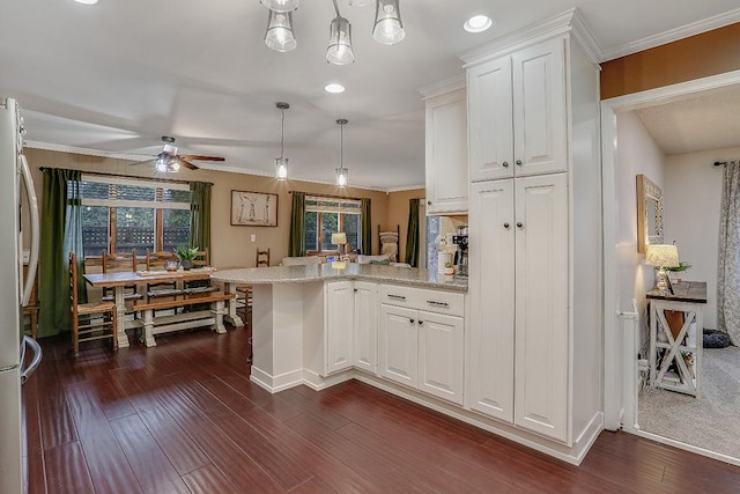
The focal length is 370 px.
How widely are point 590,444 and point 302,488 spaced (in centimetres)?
169

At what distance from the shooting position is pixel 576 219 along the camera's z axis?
206 centimetres

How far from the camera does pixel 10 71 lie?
2.67 metres

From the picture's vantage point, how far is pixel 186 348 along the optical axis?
13.8 ft

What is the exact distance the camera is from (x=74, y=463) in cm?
205

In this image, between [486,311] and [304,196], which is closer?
[486,311]

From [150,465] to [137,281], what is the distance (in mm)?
2686

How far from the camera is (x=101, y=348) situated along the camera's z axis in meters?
4.18

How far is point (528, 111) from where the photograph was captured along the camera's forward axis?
2.17 m

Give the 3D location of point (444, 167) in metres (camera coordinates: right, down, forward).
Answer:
(0.57, -0.61, 2.86)

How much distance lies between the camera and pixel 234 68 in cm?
267

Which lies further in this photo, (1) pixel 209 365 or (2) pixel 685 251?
(2) pixel 685 251

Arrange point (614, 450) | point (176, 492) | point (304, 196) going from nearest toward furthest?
point (176, 492) < point (614, 450) < point (304, 196)

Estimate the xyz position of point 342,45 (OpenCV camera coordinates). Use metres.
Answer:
(-0.12, -0.89, 1.66)

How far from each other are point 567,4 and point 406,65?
101cm

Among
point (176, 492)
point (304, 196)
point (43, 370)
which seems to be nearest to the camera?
point (176, 492)

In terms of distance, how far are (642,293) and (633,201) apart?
36.3 inches

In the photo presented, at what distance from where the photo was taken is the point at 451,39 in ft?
7.39

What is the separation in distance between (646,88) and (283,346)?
3092 mm

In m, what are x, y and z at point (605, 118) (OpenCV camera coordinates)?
(1.52, -0.83, 2.41)

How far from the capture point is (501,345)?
90.0 inches

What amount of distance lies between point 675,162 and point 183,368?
647 cm
